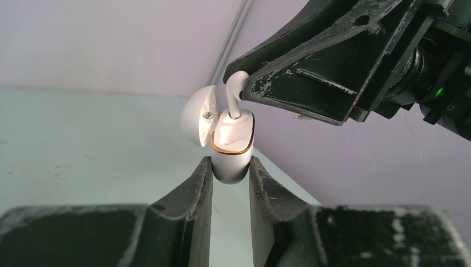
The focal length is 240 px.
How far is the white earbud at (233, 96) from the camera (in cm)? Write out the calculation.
True size ≈ 2.7 cm
Edge pixels: (229, 115), (239, 70)
Apparent size = √((239 − 229)² + (115 − 70)²) = 46 px
Depth = focal length × true size / apparent size = 240 × 2.7 / 46 = 14.1 cm
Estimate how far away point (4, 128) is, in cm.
39.4
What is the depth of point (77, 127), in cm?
47.5
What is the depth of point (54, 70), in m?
0.53
